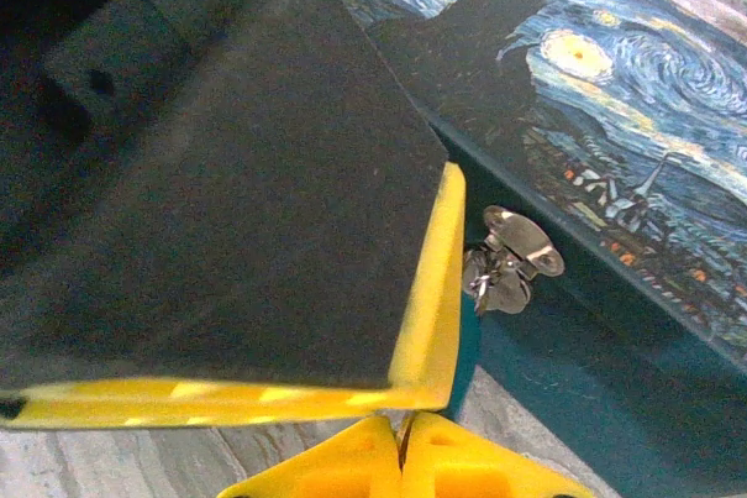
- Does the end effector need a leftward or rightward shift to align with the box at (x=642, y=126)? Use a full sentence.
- The box at (x=642, y=126) is positioned to the gripper's right.
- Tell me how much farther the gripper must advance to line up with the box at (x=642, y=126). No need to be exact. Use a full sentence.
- The gripper's remaining advance to be level with the box at (x=642, y=126) is 6 cm.
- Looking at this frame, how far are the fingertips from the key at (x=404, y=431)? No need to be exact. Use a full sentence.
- The Euclidean distance from the gripper fingertips to the key at (x=404, y=431) is 1 cm.
